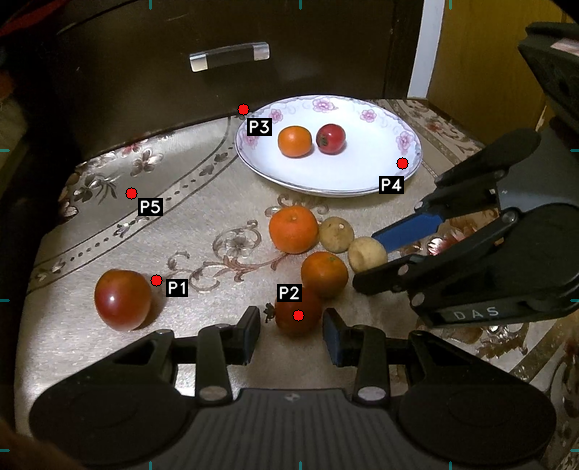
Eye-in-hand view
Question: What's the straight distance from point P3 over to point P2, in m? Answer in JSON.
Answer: {"estimate_m": 0.279}

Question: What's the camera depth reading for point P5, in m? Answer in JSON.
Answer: {"estimate_m": 0.241}

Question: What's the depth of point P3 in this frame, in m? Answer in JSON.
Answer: {"estimate_m": 0.309}

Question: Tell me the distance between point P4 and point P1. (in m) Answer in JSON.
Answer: {"estimate_m": 0.235}

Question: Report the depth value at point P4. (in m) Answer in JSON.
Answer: {"estimate_m": 0.230}

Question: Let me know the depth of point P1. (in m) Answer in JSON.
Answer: {"estimate_m": 0.182}

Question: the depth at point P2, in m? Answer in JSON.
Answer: {"estimate_m": 0.147}

